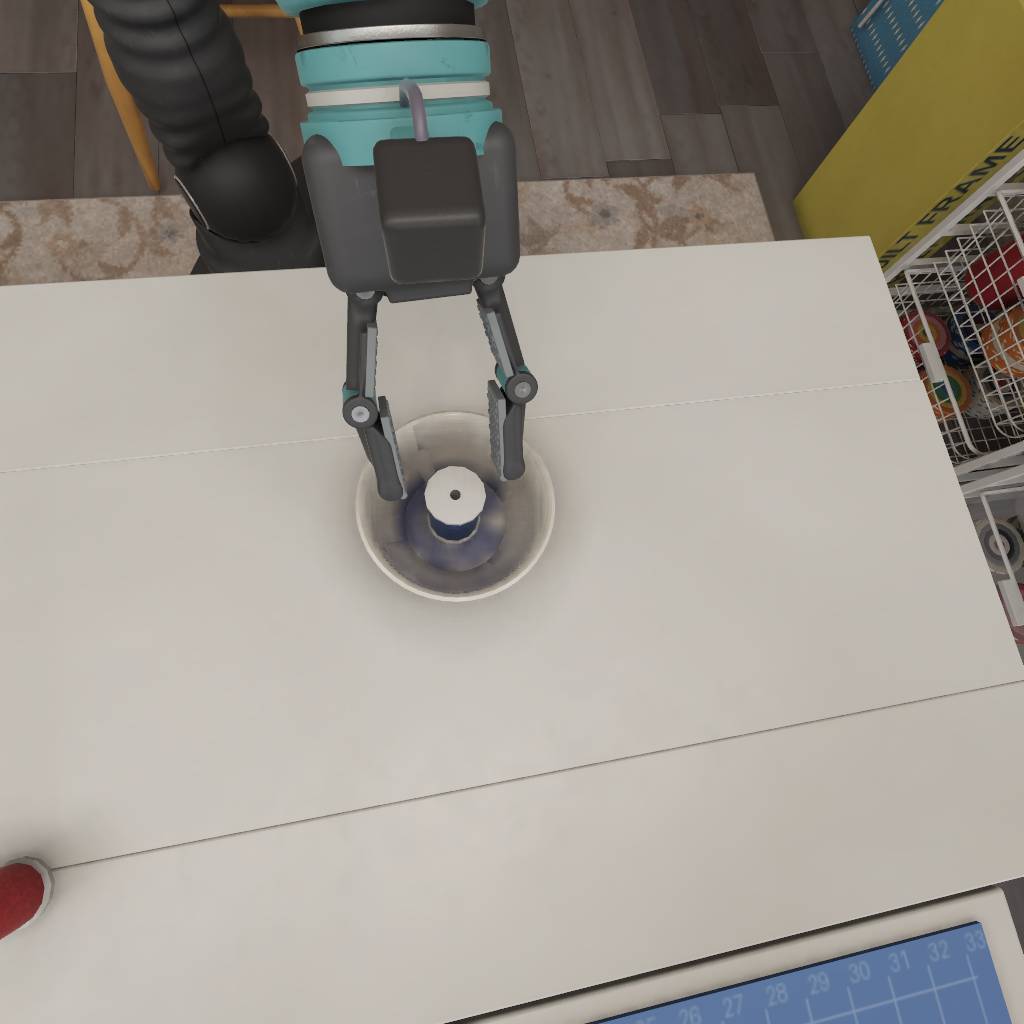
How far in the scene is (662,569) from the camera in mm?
376

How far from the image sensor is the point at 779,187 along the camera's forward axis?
4.796 feet

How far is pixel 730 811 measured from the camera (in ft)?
1.125

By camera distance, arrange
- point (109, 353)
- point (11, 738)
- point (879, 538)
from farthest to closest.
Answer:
1. point (879, 538)
2. point (109, 353)
3. point (11, 738)

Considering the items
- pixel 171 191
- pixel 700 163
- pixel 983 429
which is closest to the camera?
pixel 171 191

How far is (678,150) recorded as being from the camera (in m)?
1.455

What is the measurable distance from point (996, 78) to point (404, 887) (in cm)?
139.4

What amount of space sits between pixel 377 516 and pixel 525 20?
173.8 cm

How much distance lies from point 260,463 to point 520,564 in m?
0.178

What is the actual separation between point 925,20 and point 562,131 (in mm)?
948

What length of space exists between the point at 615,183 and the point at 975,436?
1.031 meters

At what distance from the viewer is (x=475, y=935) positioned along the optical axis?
31.2 cm

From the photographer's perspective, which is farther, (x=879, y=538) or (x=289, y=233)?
(x=289, y=233)

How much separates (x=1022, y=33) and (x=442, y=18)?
1.242 metres

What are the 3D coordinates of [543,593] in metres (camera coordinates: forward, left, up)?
(0.363, -0.020, -0.051)

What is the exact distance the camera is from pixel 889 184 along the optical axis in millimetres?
1167

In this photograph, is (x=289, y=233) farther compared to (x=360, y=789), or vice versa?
(x=289, y=233)

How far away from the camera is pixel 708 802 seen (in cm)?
34.3

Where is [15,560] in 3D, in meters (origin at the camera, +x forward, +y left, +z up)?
(0.333, 0.286, -0.028)

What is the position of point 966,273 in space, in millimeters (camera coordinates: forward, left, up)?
(1078, -847, 445)

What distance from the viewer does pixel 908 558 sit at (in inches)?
15.67

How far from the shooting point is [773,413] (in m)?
0.415

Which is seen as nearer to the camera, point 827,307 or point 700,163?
point 827,307
